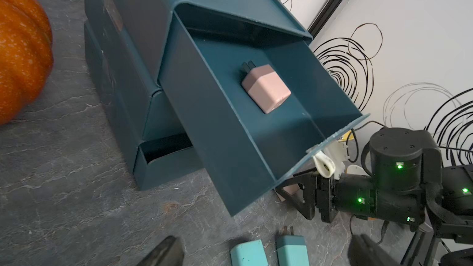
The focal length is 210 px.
[request] Do the fingers need to come up or go down in the wrist cam's view to aim at the pink plug? Answer in JSON.
[reply] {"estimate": "up"}
[request] tcp to the pink plug along the approach axis, how far
I need it in inches. A rough figure will do. Answer in JSON.
[reply] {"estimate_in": 6}
